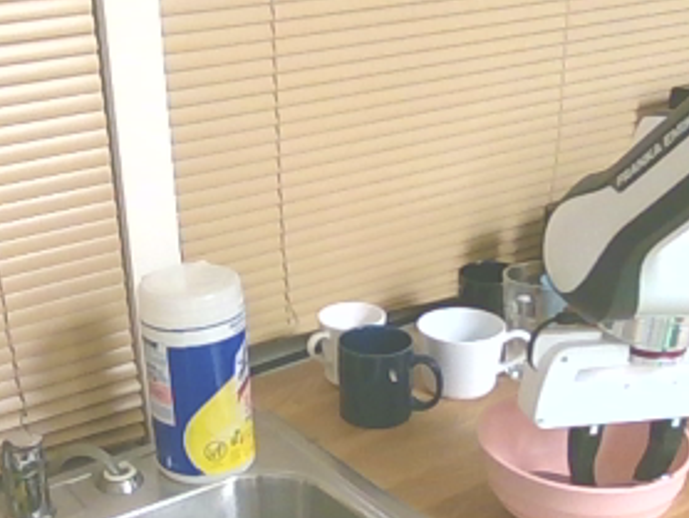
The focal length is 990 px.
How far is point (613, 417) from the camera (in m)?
0.81
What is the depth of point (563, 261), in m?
0.66
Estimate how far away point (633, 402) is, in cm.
80.9
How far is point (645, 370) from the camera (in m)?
0.80
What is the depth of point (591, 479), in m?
0.84
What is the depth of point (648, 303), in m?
0.65
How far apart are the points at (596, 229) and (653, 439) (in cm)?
30.0
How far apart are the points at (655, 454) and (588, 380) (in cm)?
11.7
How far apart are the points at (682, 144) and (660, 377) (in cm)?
29.5
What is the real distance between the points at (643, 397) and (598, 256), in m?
0.23
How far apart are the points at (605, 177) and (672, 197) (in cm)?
7.1
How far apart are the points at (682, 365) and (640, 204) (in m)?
0.26
